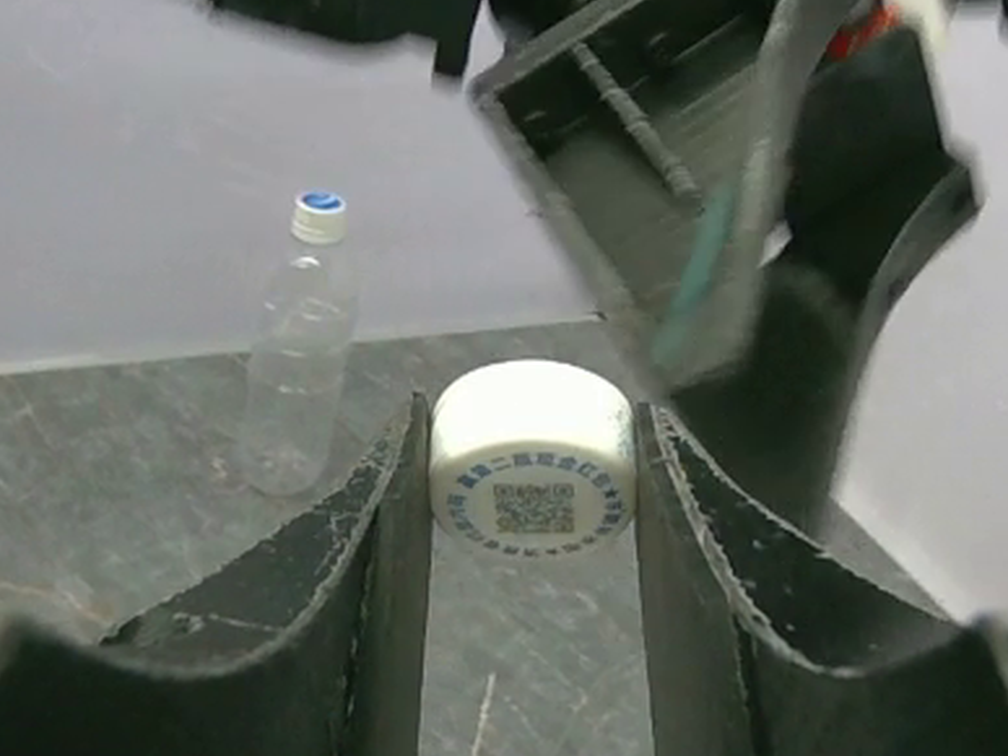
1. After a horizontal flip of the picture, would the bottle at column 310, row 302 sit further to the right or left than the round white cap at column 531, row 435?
right
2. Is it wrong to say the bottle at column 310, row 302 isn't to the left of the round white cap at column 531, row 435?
yes
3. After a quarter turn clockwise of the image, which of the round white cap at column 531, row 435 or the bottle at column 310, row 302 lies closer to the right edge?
the bottle
